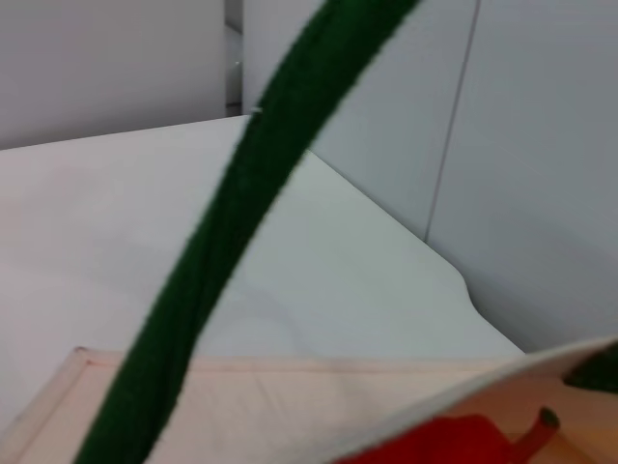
1. Would you say the point at column 504, row 138 sits under 20 centimetres away from the camera?
1: Yes
2: No
2
2. Of the point at column 95, row 142 and the point at column 487, row 245, is the latter farther from the camera?
1: Yes
2: No
2
3. Any idea how far the point at column 118, row 250 is from the point at column 403, row 257?
1: 11.2 centimetres
2: 48.5 centimetres
3: 23.3 centimetres
4: 100.9 centimetres
3
4. How far apart are the point at column 485, row 256 and the point at column 247, row 279 in real space, point to point?
1: 9.0 centimetres
2: 18.7 centimetres
3: 39.2 centimetres
4: 4.3 centimetres
2
5. How far do you reckon the point at column 95, row 142 is from the point at column 487, row 245?
1: 72.3 centimetres
2: 42.1 centimetres
2
6. How far does the point at column 247, row 279 lie from the point of view of this shot?
1: 23.6 centimetres
2: 45.1 centimetres
2
7. I'd like the distance from the camera to the point at column 485, row 256.
1: 22.6 centimetres
2: 94.6 centimetres
3: 46.3 centimetres
4: 11.1 centimetres
3
